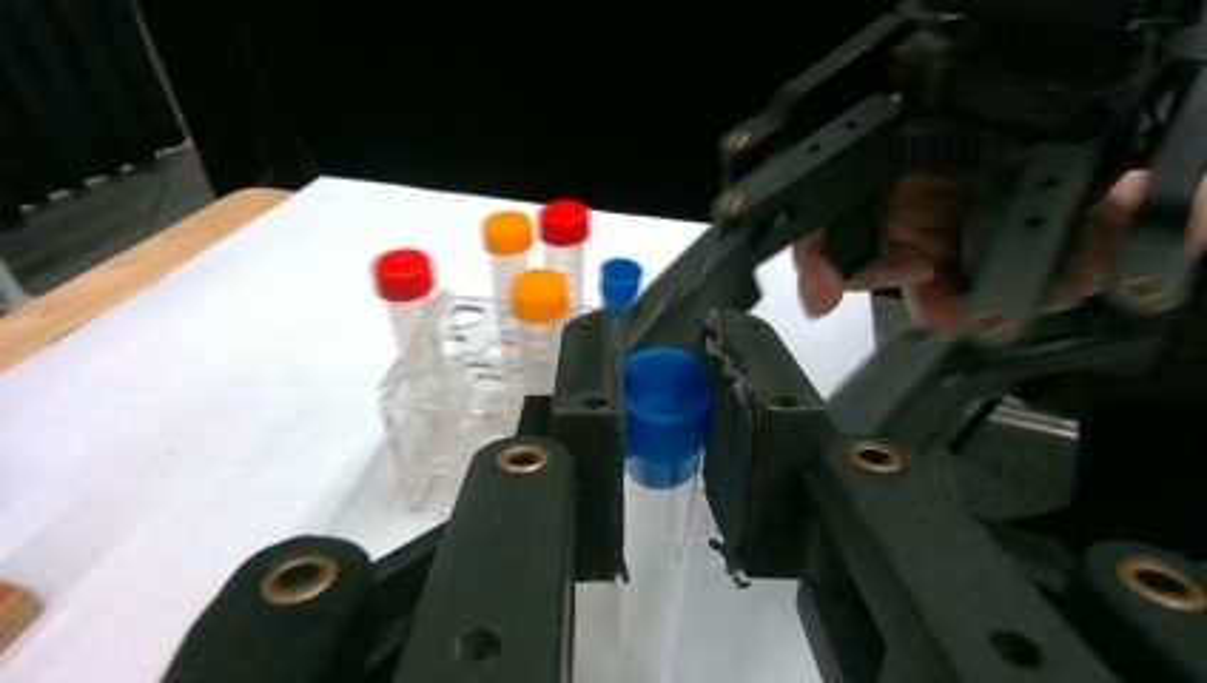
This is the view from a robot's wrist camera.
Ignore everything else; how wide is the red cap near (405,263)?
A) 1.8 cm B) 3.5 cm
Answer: A
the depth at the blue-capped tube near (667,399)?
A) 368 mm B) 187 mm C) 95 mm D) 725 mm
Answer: C
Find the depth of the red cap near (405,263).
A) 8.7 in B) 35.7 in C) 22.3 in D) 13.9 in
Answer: A
